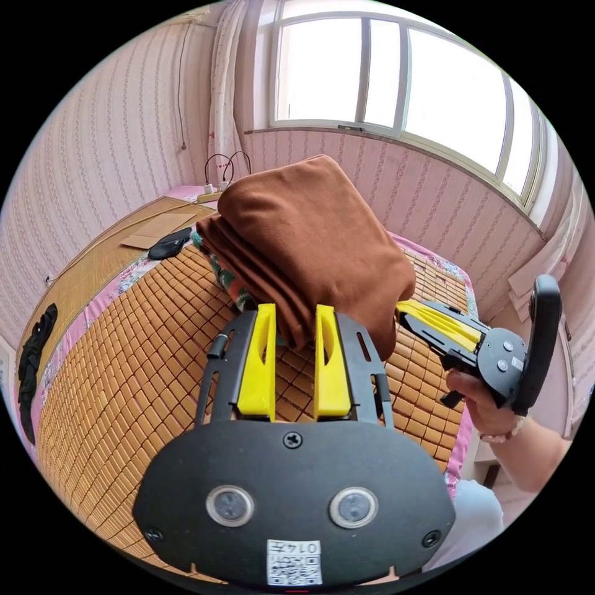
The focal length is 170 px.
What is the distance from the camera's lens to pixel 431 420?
0.205 metres

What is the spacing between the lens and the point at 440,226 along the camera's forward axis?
0.776 meters

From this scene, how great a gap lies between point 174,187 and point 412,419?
1938mm

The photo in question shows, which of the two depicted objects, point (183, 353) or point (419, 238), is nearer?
point (183, 353)

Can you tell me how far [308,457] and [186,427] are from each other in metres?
0.282

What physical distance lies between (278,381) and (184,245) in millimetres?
533

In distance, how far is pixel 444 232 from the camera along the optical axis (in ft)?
2.555

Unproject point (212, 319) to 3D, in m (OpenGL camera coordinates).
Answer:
(-0.173, -0.032, -0.325)

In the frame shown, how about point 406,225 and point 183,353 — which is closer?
point 183,353

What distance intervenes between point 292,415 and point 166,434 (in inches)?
8.49

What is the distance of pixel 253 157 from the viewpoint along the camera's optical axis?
45.26 inches

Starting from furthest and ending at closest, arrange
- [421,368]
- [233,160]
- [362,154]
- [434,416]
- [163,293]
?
[233,160] → [362,154] → [163,293] → [421,368] → [434,416]

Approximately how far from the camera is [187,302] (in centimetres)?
35.1

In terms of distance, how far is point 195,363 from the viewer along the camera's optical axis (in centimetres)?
26.7

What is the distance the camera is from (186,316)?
12.90 inches

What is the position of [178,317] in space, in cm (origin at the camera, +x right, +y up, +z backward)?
(-26.1, -2.9, -32.4)

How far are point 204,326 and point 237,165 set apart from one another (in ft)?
5.077

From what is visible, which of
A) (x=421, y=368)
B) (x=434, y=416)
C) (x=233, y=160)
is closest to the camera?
(x=434, y=416)

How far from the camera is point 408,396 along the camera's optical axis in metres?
0.237

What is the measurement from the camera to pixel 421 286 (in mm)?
408

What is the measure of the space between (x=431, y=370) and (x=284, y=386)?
0.910 feet

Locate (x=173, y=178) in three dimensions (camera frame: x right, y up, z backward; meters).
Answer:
(-1.070, 1.061, -1.011)
